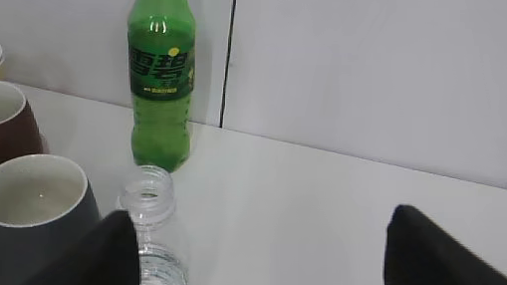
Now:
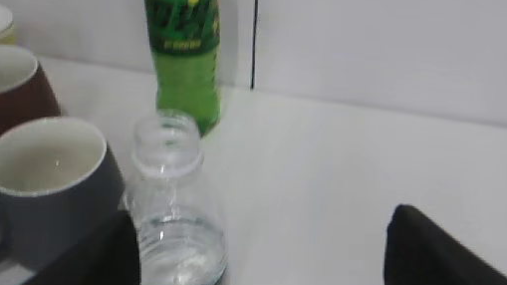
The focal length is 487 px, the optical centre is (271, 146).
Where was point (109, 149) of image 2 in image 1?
[88, 185]
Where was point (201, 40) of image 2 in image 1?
[177, 87]
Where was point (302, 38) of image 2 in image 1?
[270, 85]
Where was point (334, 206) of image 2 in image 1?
[289, 243]
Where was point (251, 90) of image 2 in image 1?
[220, 128]
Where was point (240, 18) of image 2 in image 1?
[215, 64]
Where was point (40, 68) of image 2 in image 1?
[27, 104]
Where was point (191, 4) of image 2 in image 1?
[171, 56]
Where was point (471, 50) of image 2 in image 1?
[418, 106]
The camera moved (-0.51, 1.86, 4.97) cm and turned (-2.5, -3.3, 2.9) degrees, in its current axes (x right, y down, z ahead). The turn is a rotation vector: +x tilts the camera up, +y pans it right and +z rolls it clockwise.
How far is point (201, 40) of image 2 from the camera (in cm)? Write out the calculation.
Match in image 1: (177, 87)
Lens distortion: small
Corrected for the turn = (177, 87) rotated by (2.5, 3.3, -2.9) degrees = (202, 70)
Shift in y = 70 - 40 = 30 px
Pixels from centre = 70 - 146 = -76 px
Depth = (focal length · move down - pixels from centre · move ahead) / shift = (487 · 1.86 - (-76) · 4.97) / 30 = (905.82 - (-377.72)) / 30 = 1283.54 / 30 = 42.8 cm
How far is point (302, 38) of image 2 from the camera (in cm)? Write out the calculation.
Match in image 1: (270, 85)
Lens distortion: small
Corrected for the turn = (270, 85) rotated by (2.5, 3.3, -2.9) degrees = (295, 63)
Shift in y = 63 - 38 = 25 px
Pixels from centre = 63 - 146 = -83 px
Depth = (focal length · move down - pixels from centre · move ahead) / shift = (487 · 1.86 - (-83) · 4.97) / 25 = (905.82 - (-412.51)) / 25 = 1318.33 / 25 = 52.7 cm
